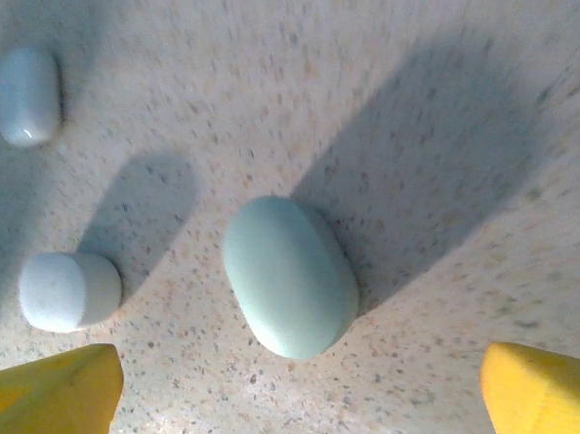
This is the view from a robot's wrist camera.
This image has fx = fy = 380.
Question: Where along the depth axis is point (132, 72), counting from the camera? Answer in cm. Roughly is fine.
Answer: around 21cm

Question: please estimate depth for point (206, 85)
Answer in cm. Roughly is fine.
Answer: around 19cm

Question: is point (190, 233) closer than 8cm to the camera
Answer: no

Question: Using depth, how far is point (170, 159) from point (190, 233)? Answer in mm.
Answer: around 40mm

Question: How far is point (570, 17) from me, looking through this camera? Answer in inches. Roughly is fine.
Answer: around 5in

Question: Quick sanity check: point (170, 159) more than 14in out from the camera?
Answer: no

